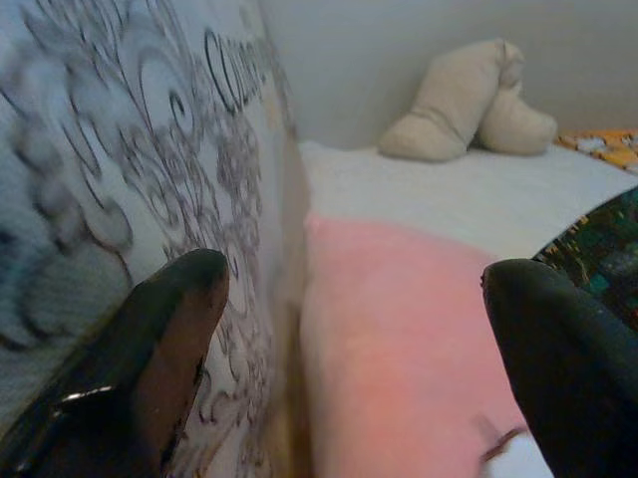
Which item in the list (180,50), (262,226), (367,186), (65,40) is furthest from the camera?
(367,186)

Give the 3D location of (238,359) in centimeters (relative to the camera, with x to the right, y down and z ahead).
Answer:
(-3.3, 4.8, 16.3)

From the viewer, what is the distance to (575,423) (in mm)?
67

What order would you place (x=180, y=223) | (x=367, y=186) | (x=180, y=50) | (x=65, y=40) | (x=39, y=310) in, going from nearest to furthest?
(x=39, y=310) → (x=65, y=40) → (x=180, y=223) → (x=180, y=50) → (x=367, y=186)

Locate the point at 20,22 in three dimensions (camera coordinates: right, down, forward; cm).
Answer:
(-6.0, -4.3, 8.1)

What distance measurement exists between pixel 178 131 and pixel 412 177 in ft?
2.769

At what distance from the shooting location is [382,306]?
27.1cm

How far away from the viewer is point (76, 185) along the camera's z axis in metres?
0.081

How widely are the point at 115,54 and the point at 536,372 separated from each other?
0.440 feet

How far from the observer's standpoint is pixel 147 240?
0.107 m

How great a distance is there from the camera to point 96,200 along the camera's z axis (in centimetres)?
8.7

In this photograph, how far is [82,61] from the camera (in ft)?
0.323

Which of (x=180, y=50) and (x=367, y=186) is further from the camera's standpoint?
(x=367, y=186)

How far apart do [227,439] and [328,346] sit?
12.0 cm

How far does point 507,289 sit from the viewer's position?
9.0cm

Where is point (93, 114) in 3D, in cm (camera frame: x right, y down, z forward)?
(-5.4, -3.0, 9.6)

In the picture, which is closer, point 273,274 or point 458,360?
point 458,360

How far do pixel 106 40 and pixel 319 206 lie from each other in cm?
70.6

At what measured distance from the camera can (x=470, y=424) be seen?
182mm

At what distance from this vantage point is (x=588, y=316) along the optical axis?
0.069m

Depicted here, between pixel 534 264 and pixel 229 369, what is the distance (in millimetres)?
106

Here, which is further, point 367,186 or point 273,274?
point 367,186

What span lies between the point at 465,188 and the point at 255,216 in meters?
0.699
